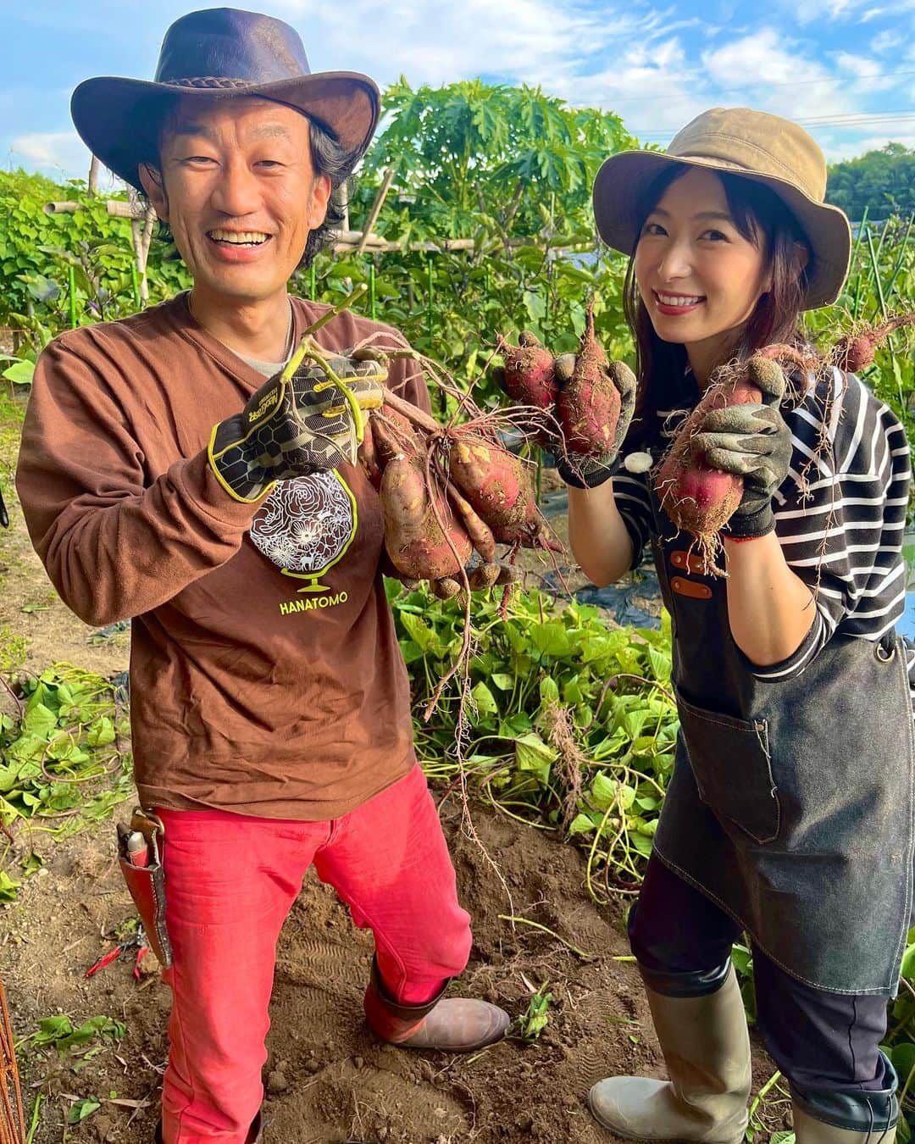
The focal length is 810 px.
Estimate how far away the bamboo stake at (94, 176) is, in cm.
576.4
